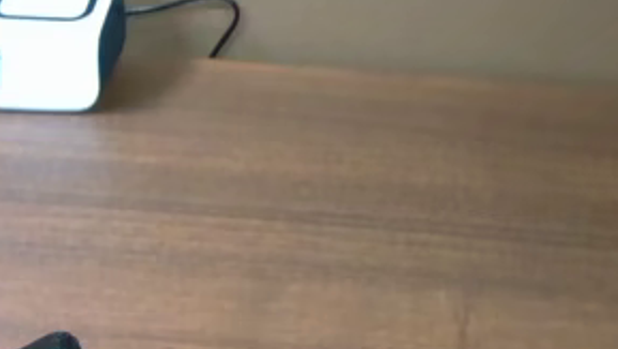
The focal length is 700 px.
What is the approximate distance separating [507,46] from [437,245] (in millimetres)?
278

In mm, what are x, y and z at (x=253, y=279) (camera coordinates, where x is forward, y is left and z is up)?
(388, 27, -55)

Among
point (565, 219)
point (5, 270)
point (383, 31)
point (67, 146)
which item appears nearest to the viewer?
point (5, 270)

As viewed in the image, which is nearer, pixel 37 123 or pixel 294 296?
pixel 294 296

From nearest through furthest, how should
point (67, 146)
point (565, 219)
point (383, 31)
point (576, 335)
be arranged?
point (576, 335), point (565, 219), point (67, 146), point (383, 31)

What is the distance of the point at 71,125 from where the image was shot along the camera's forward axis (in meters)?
0.529

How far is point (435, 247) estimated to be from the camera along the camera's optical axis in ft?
1.347

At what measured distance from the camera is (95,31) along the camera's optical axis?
0.523 m

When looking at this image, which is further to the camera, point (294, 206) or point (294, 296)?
point (294, 206)

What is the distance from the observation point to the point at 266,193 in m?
0.456

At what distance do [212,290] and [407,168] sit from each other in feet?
0.562

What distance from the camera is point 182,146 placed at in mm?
505

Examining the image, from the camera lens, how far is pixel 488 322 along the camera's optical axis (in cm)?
35.6

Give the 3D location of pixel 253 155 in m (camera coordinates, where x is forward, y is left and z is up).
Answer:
(0.498, 0.036, 0.014)

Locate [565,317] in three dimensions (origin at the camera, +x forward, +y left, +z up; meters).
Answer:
(0.358, -0.136, -0.076)

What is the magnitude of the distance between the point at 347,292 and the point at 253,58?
1.078 feet

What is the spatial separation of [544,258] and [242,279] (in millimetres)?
173

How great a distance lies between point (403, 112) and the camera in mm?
558

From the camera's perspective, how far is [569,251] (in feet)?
1.333

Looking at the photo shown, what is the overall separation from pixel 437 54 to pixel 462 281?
29.9 cm

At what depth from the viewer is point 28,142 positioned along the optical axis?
50.8 centimetres

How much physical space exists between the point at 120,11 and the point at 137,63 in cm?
6.1

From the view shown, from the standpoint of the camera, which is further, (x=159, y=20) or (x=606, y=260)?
(x=159, y=20)
